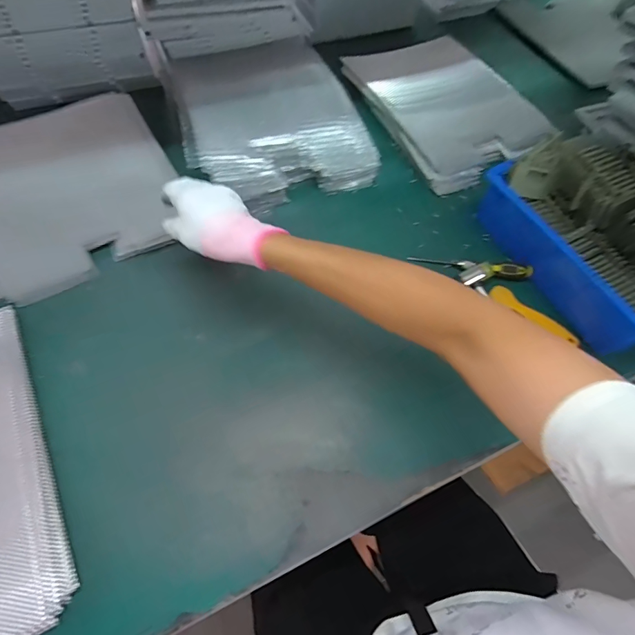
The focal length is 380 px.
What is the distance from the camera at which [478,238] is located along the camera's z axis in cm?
58.5

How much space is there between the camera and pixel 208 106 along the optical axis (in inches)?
23.36

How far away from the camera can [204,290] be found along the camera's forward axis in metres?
0.532

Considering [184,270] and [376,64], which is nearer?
[184,270]

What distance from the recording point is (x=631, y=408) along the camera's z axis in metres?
0.218

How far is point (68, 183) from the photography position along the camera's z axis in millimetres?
545

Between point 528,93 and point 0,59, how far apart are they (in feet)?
3.088

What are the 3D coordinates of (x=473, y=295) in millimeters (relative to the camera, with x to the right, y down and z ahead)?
(128, -18, 316)

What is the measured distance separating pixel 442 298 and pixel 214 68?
0.568 meters

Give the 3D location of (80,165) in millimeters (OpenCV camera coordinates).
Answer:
(-344, -220, 557)

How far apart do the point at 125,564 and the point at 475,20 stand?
53.04 inches

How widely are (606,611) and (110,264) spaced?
598 mm

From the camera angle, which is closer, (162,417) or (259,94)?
(162,417)

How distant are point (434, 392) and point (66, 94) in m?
0.791

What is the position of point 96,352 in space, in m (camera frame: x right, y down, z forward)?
(-0.271, 0.043, 0.471)

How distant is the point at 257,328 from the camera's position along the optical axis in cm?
54.2

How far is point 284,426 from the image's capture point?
1.715ft

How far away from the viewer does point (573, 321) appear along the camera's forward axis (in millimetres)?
506

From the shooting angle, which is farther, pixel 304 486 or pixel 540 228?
pixel 540 228

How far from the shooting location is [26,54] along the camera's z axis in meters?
0.609

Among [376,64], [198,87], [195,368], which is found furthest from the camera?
[376,64]

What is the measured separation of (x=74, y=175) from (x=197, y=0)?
1.196 ft

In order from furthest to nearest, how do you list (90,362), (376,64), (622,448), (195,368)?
(376,64), (195,368), (90,362), (622,448)
